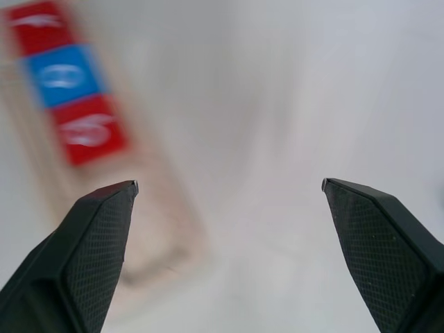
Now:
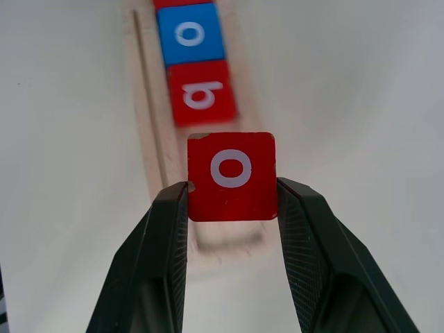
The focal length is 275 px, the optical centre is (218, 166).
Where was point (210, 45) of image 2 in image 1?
[83, 81]
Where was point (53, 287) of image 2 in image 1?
out of view
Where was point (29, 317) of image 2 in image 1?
out of view
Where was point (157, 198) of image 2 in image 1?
on the gripper
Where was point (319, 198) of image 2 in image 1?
on the gripper
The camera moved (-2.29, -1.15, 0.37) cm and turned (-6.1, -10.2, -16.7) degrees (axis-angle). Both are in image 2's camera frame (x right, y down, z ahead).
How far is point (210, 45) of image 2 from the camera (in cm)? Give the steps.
Match in image 1: (83, 81)
Lens distortion: small
With the camera's turn undone = (83, 81) rotated by (6.1, 10.2, 16.7) degrees = (167, 26)
Disparity in x = 167 - 210 = -43 px
Pixels from centre = 167 - 218 = -51 px
Depth = (focal length · move right - pixels from centre · move ahead) / disparity = (275 · (-2.29) - (-51) · 0.37) / (-43) = (-629.75 - (-18.87)) / (-43) = -610.88 / (-43) = 14.2 cm
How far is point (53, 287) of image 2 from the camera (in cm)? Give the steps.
Match in image 1: out of view, so can't triangulate
Depth by eye ≈ 13.4 cm
